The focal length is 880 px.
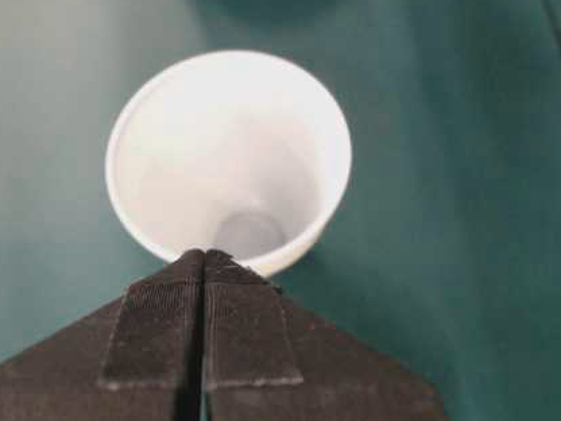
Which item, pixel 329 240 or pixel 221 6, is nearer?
pixel 329 240

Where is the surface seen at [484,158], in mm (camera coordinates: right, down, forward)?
(81, -20, 356)

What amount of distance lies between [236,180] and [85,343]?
246 millimetres

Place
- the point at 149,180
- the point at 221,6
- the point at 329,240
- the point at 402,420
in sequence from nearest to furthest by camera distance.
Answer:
1. the point at 402,420
2. the point at 149,180
3. the point at 329,240
4. the point at 221,6

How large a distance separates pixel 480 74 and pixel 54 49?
185mm

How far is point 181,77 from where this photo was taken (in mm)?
298

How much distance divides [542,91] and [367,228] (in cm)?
9.4

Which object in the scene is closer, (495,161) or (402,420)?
(402,420)

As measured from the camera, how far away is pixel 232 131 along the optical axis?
1.060ft

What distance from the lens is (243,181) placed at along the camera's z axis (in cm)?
34.5

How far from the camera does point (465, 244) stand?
1.116ft

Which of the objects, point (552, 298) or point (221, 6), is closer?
point (552, 298)

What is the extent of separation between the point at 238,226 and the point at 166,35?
99 mm

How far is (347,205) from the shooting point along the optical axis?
0.351 meters

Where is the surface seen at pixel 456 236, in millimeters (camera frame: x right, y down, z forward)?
(67, 10, 342)

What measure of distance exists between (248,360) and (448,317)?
244mm

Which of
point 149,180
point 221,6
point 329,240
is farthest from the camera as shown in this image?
point 221,6

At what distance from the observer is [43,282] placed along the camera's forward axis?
1.127 feet

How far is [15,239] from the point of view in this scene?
352 mm

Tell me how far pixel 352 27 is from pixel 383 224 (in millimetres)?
94

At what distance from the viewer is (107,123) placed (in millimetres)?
373

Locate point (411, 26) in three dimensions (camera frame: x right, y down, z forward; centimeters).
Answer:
(5.6, -7.9, 38.4)

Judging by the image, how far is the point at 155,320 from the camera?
0.354 feet
